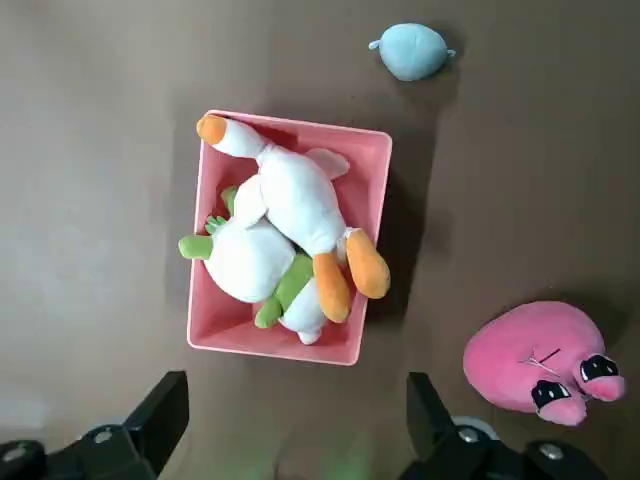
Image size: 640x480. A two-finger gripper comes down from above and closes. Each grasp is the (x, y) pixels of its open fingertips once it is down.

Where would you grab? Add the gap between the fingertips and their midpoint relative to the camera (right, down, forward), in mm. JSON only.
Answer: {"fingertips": [[403, 19], [419, 85]], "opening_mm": 89, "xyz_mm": [125, -262, 533]}

